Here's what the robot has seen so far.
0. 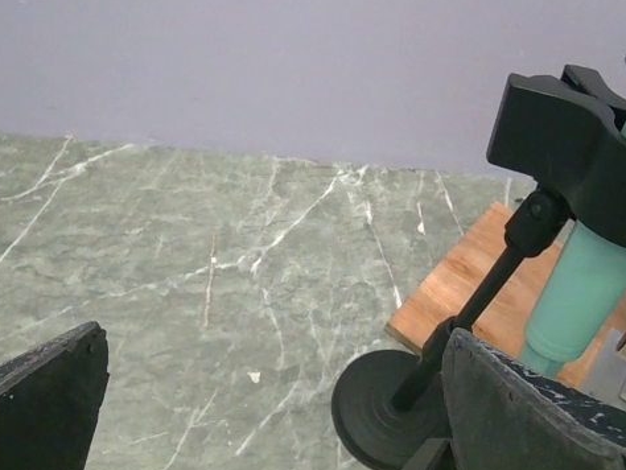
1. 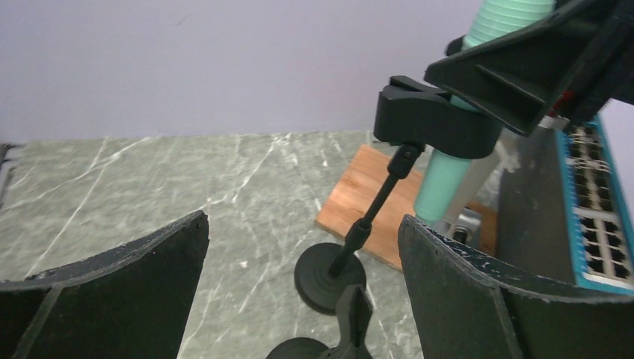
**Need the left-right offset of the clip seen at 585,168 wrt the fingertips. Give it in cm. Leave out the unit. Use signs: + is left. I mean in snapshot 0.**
-12.5

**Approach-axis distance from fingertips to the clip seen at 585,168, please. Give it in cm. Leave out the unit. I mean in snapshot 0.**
10.3

